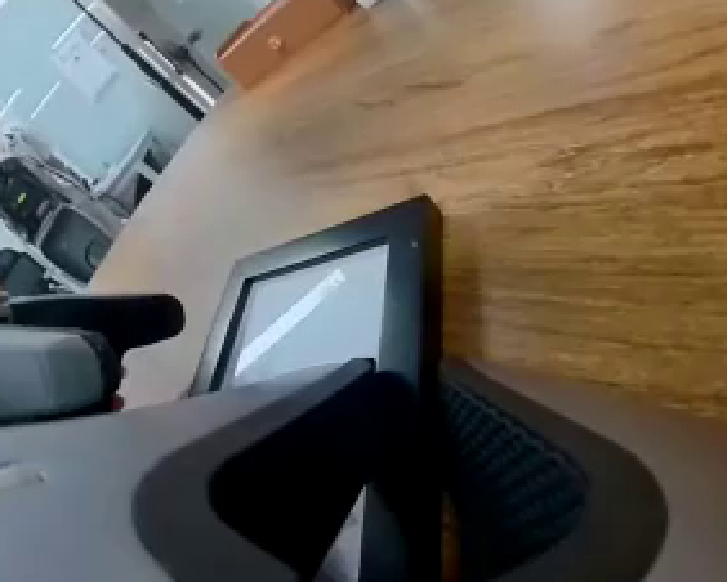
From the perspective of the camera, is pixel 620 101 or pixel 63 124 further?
pixel 63 124

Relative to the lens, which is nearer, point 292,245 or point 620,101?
point 620,101

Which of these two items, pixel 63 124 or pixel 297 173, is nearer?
pixel 297 173

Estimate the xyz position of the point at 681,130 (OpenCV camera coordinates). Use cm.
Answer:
(9.9, -4.5, 9.0)

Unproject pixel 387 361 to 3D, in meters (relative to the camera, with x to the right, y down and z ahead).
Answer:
(0.008, 0.023, 0.130)

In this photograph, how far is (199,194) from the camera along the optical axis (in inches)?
16.38

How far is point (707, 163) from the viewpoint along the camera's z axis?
8.2cm

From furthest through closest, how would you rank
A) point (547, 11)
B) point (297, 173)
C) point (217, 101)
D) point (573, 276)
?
point (217, 101) → point (297, 173) → point (547, 11) → point (573, 276)

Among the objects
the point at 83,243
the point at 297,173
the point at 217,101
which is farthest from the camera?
the point at 83,243

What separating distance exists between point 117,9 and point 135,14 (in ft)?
0.555

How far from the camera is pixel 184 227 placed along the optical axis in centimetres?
39.3

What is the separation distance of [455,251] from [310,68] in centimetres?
35.9

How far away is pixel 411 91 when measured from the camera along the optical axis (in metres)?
0.215

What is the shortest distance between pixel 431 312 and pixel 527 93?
4.12 inches

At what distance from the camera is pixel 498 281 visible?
12.0cm

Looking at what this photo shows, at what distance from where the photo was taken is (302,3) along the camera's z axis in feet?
1.406

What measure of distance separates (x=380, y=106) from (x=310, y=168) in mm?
63

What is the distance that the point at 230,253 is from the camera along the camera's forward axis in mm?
274

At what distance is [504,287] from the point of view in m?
0.118

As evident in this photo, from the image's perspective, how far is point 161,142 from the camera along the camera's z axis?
2.965 meters

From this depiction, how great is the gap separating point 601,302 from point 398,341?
0.064 m

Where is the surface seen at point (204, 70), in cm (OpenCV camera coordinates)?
(-155.3, -195.4, 316.8)

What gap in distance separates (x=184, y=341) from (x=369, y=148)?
6.79 inches
